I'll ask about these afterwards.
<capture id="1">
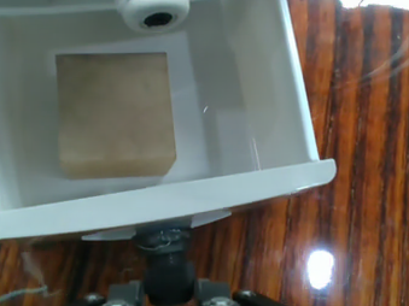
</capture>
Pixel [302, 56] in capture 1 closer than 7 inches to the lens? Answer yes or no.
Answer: No
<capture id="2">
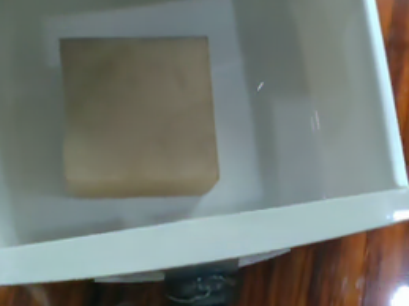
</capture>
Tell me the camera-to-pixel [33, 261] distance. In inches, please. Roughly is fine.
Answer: 7 inches
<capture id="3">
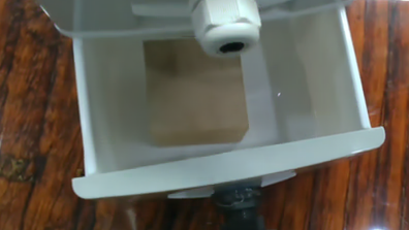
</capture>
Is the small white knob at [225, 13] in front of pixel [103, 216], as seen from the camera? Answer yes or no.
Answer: Yes
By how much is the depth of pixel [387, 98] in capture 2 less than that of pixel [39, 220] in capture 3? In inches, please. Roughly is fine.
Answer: 3 inches
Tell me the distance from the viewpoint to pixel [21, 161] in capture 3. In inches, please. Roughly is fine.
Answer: 13 inches
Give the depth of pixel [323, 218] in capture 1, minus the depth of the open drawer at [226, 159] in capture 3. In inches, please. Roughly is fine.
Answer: 7 inches
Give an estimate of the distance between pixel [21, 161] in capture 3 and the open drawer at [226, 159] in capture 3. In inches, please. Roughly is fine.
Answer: 8 inches
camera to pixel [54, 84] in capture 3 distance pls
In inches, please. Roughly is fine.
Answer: 14 inches
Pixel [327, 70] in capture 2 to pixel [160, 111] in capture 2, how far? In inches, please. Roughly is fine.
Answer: 3 inches
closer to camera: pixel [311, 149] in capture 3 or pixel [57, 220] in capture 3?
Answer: Pixel [311, 149] in capture 3
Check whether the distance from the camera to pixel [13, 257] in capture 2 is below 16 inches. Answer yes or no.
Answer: Yes
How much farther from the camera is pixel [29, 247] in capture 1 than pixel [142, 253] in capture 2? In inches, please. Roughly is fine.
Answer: 6 inches
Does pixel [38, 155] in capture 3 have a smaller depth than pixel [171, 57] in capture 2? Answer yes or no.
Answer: No
